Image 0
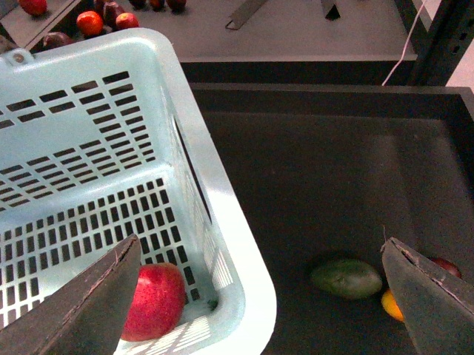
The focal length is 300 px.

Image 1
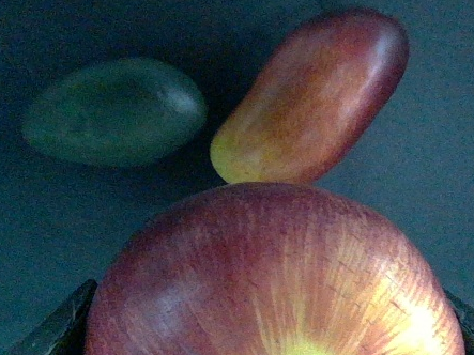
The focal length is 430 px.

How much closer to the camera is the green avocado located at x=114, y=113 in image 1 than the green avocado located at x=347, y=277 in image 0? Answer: 212 millimeters
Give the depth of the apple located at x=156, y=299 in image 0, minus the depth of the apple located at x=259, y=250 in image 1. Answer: 211 millimeters
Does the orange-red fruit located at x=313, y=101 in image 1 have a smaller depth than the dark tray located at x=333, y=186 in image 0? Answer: yes
